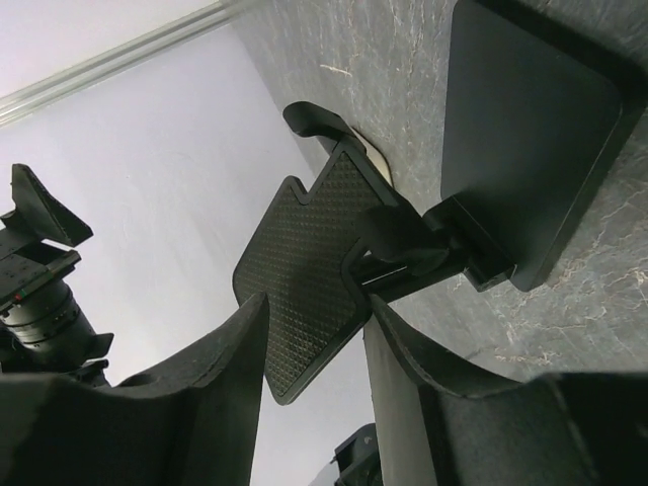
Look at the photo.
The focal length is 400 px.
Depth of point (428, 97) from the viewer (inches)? 7.8 inches
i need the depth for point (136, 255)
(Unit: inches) 28.7 inches
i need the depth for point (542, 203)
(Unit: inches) 5.7 inches
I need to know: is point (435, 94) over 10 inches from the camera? no
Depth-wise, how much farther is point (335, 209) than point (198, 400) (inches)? 2.8 inches
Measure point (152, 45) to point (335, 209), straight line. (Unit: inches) 31.2 inches
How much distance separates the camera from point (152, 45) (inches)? 29.6 inches
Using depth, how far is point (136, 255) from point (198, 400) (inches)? 29.3 inches
